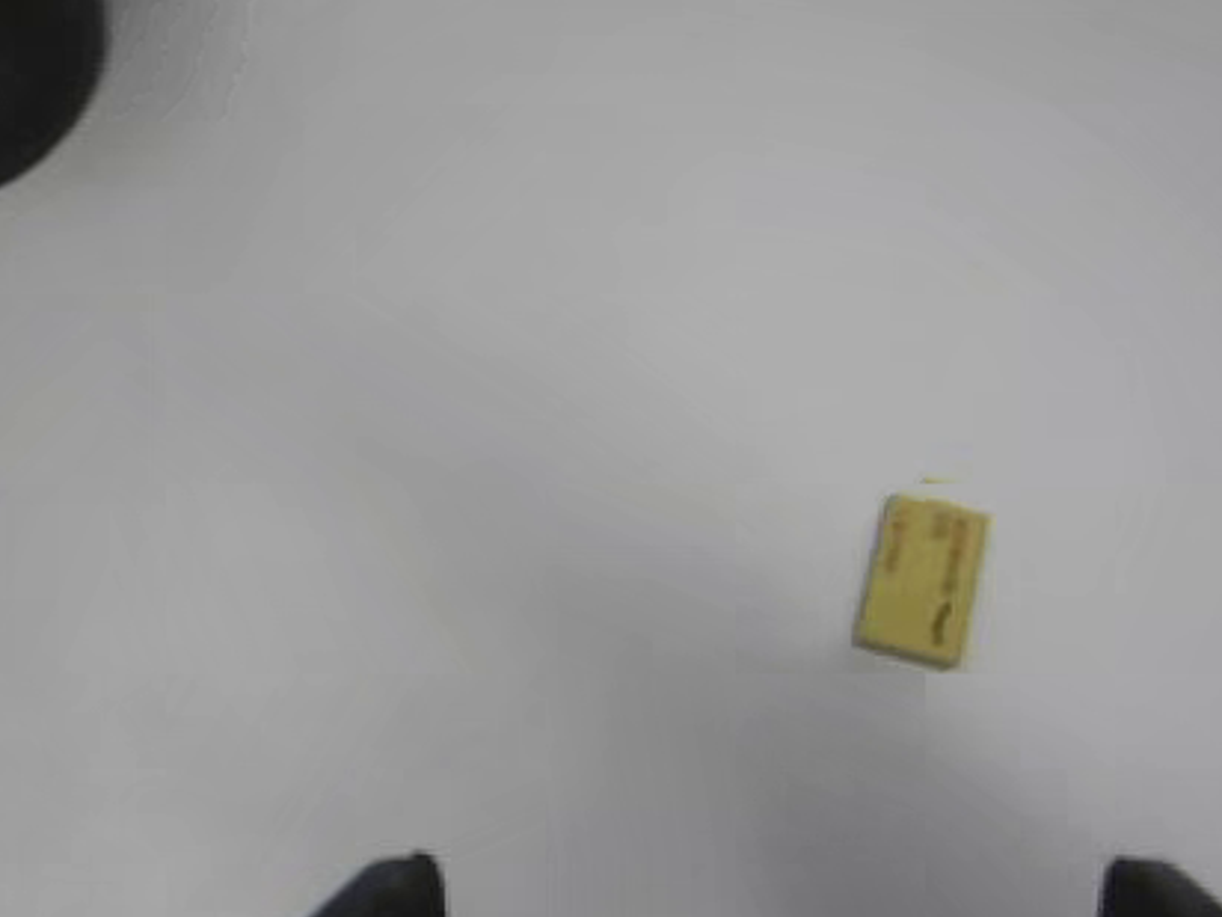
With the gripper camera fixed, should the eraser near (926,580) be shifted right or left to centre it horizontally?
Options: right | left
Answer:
left
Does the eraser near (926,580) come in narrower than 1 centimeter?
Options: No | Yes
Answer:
No
